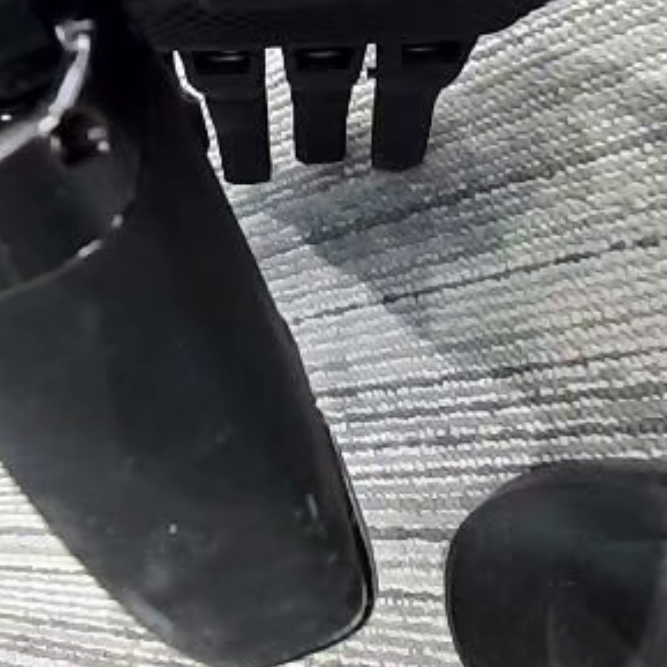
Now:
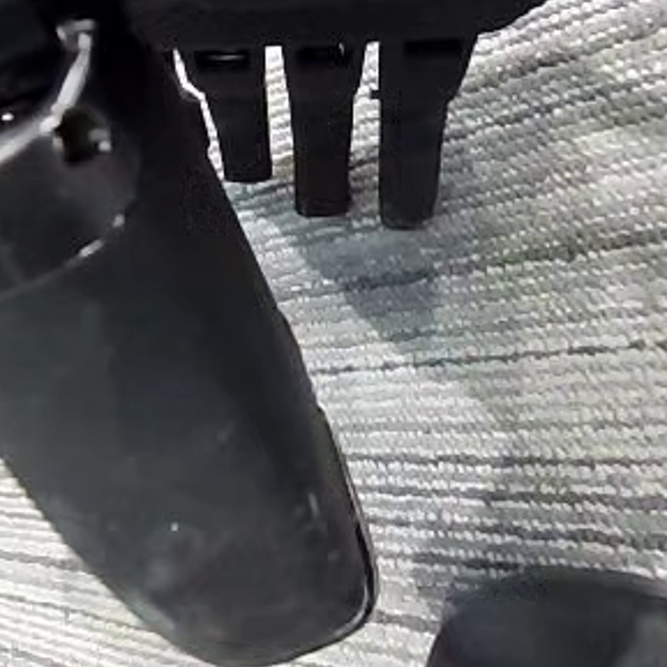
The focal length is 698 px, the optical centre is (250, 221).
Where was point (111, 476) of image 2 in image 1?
on the gripper
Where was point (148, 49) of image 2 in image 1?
on the gripper
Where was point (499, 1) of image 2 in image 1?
on the gripper
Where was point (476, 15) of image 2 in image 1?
on the gripper
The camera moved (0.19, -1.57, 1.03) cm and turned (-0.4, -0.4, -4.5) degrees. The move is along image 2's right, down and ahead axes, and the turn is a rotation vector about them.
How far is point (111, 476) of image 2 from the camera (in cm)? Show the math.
Same point in image 1: it moves with the camera, so can't triangulate
Estimated depth ≈ 7.2 cm
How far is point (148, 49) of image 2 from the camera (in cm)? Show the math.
Same point in image 1: it moves with the camera, so can't triangulate
Estimated depth ≈ 7.0 cm
